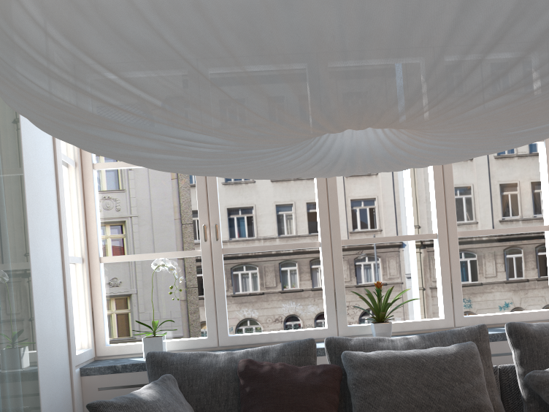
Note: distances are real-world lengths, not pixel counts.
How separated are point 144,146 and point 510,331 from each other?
8.02 feet

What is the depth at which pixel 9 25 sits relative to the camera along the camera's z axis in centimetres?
98

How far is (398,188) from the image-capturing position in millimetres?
56690

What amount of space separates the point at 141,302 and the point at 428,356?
59131 mm

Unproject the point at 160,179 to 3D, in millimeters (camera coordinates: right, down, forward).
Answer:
(-10537, -2409, 61082)

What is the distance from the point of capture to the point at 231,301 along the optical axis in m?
59.7

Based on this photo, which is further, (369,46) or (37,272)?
(37,272)

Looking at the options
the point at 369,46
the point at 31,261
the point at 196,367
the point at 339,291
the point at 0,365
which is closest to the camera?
the point at 369,46

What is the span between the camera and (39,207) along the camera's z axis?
9.57 ft

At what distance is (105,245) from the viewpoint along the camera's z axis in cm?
6103

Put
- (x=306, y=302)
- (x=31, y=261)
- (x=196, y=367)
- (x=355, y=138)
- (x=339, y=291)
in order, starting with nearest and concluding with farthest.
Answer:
(x=355, y=138) → (x=31, y=261) → (x=196, y=367) → (x=339, y=291) → (x=306, y=302)

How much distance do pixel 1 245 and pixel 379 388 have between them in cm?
167

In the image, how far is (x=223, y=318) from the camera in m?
3.65

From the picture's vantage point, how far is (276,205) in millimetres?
59906

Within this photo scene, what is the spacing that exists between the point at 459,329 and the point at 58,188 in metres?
2.09

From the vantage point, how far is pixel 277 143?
127 centimetres

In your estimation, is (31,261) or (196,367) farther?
(196,367)

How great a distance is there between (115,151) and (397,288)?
55.9m

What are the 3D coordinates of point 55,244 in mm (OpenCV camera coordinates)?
(-1034, 184, 3084)

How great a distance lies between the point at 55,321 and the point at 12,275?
54cm

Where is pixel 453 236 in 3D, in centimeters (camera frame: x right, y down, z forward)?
(105, 18, 375)

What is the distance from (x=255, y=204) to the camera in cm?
6035

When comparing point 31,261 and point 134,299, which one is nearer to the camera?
point 31,261
